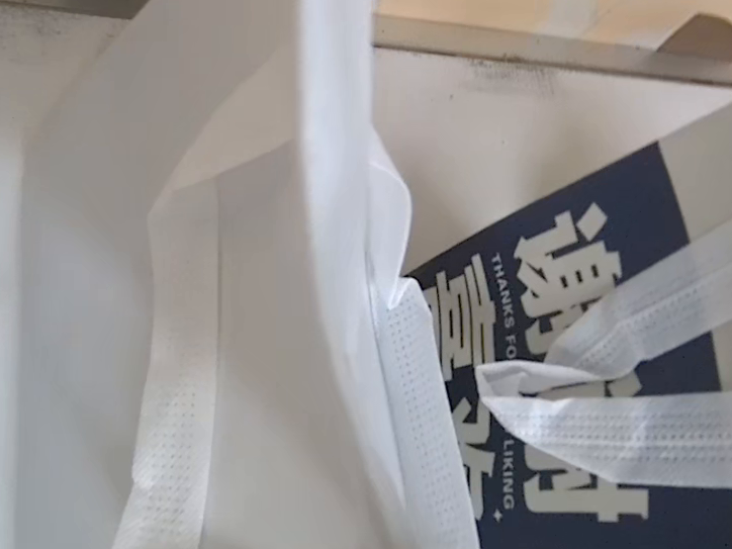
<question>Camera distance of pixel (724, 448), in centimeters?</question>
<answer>20.0 cm</answer>
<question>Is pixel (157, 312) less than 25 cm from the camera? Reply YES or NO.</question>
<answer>YES</answer>
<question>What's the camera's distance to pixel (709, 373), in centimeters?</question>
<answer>20.9 cm</answer>
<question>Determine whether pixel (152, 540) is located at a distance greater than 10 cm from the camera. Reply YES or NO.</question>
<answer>YES</answer>
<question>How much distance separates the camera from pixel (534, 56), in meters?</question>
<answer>0.489 m</answer>
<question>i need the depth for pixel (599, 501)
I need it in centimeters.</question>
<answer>22.3 cm</answer>
